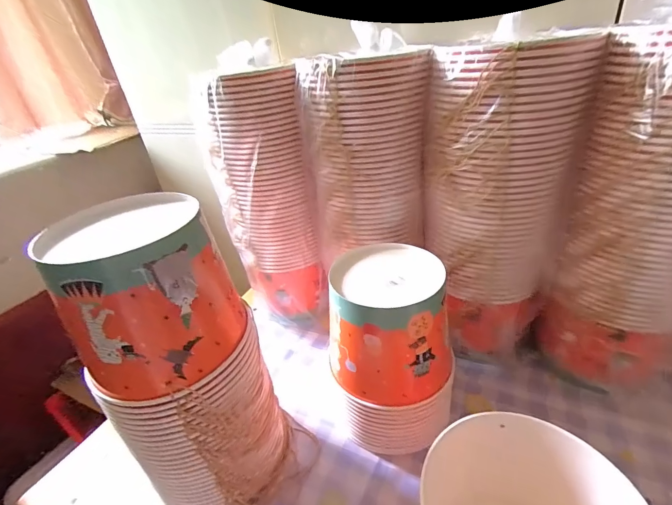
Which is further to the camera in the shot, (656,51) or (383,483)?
(383,483)

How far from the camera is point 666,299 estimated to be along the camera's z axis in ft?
1.210

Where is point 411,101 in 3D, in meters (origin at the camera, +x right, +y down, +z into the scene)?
(0.089, -0.178, 0.424)

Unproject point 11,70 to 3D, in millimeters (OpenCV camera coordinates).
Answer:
(-1142, -640, 1256)

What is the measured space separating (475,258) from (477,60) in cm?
21.7

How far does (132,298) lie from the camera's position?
0.884 ft

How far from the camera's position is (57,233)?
317mm

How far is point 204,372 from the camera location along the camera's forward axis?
1.049 ft

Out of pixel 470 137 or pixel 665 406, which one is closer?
pixel 470 137

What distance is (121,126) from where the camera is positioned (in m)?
1.221

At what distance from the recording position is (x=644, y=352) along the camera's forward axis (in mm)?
412

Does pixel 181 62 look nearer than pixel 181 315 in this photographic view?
No

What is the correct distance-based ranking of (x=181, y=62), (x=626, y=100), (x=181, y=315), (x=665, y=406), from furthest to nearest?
(x=181, y=62) → (x=665, y=406) → (x=626, y=100) → (x=181, y=315)

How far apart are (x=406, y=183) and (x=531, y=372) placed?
1.148 feet

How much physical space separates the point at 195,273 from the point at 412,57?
33.1cm

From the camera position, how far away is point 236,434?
0.371 meters

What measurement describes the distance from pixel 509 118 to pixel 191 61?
1.070 meters

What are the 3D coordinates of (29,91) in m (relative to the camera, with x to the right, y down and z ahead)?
(-1.069, -0.562, 1.243)

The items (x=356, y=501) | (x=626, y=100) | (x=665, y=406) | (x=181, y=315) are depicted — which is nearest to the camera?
(x=181, y=315)

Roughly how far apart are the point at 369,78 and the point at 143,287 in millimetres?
324

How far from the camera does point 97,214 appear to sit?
362mm

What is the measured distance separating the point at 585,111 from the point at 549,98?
0.043 m

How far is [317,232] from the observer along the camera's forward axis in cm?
56.0
